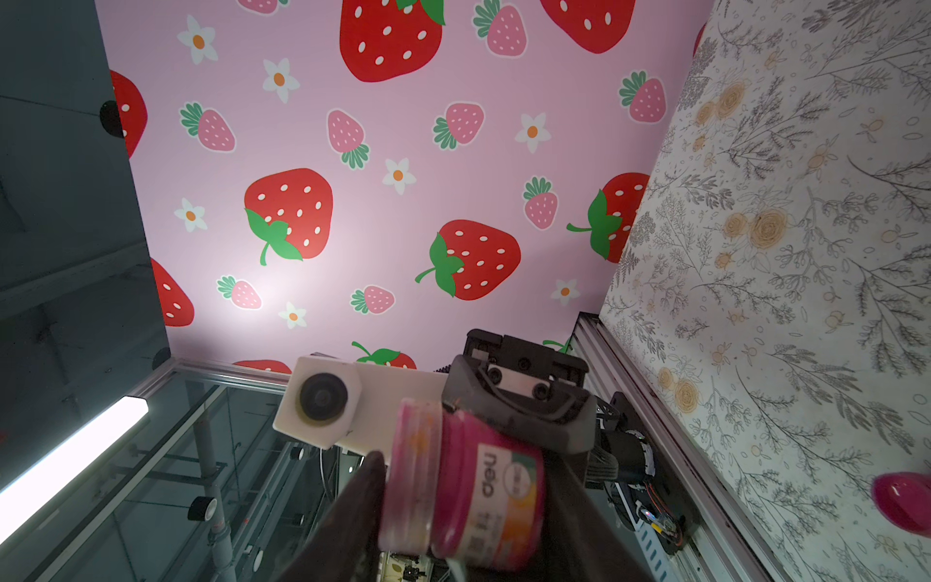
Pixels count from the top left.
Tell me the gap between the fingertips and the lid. 2.7 centimetres
